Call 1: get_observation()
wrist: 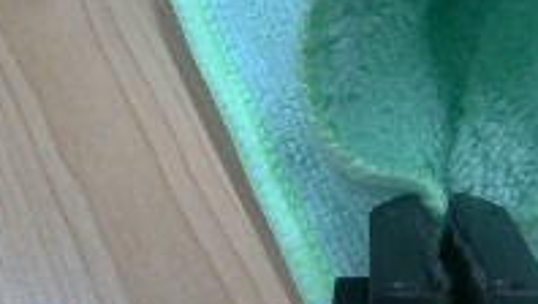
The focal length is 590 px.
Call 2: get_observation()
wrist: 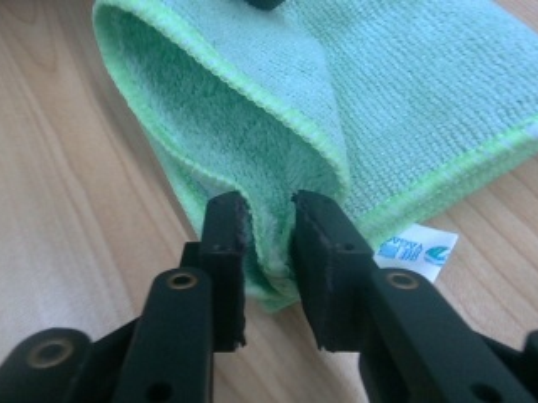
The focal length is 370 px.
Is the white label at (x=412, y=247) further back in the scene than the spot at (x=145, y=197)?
no
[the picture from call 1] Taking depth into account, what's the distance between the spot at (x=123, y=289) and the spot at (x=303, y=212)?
4.8 centimeters
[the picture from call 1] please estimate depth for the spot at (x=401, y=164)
9.3 centimeters
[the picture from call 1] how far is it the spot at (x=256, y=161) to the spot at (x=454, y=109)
3.7 centimeters
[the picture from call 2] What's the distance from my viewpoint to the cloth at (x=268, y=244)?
9.1 centimeters
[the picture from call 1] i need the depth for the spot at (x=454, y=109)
9.6 centimeters
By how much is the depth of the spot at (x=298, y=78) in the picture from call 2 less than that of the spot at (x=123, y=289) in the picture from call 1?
2.9 centimeters
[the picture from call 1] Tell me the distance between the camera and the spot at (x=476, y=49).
9.6 centimeters
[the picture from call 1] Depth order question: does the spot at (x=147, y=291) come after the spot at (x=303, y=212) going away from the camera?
yes
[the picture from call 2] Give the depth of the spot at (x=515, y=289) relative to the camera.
11.6 centimeters
